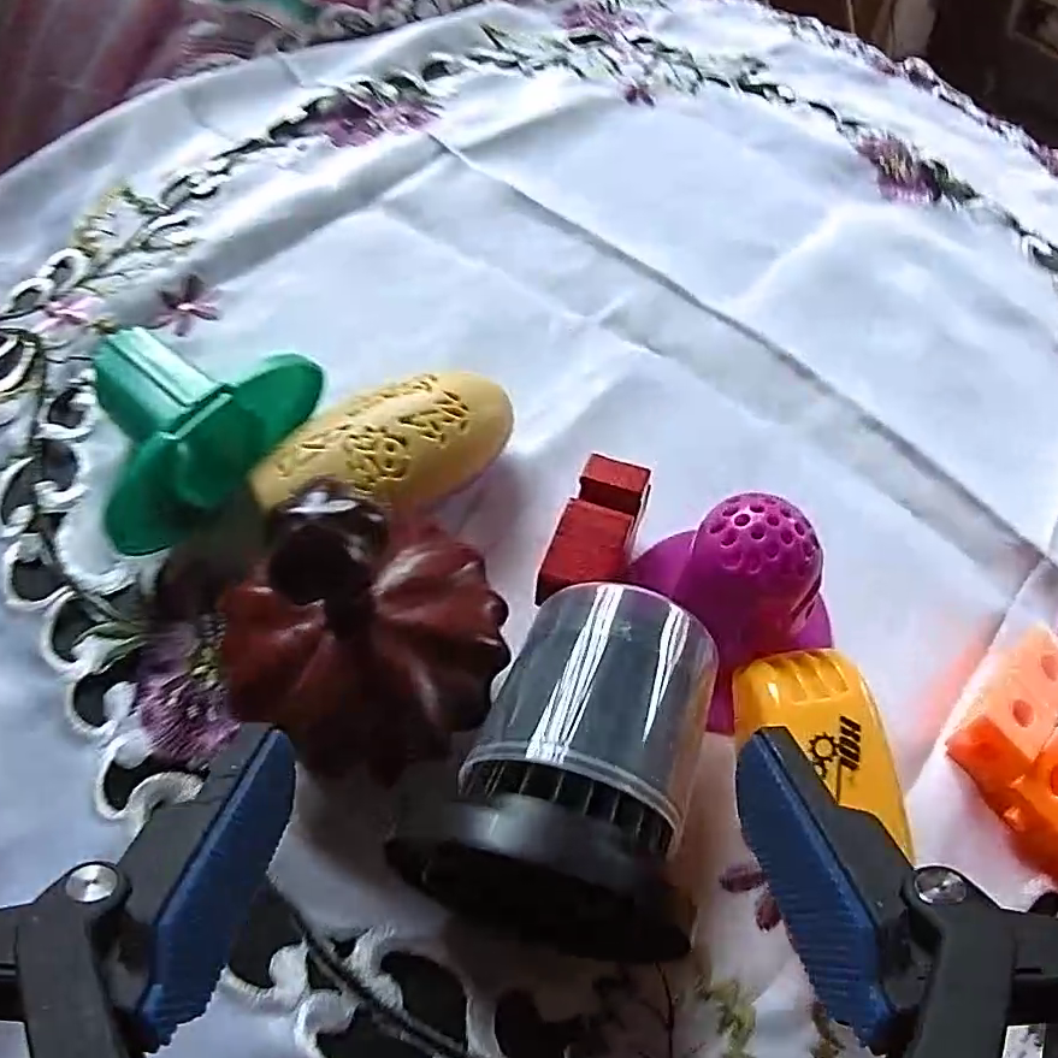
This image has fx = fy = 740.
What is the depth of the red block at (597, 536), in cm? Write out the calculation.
Physical span ~ 1.7 cm
Edge pixels: (556, 525), (632, 546)
Span in the image = sqrt((632 - 556)**2 + (546 - 525)**2) = 79 px
Distance = focal length * physical span / span in the image = 740 * 1.7 / 79 = 15.9 cm
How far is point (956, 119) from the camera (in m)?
0.382
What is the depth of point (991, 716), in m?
0.145
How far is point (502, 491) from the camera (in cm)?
20.7
